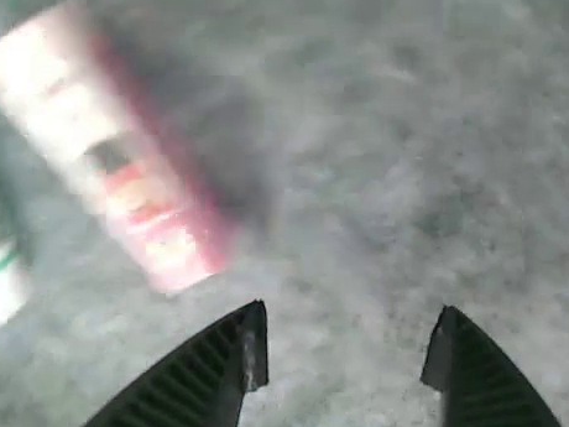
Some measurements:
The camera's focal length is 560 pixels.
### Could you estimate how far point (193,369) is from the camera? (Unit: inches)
About 4.2 inches.

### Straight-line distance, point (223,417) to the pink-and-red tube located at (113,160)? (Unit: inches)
About 2.4 inches.

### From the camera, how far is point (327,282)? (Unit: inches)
About 5.5 inches.

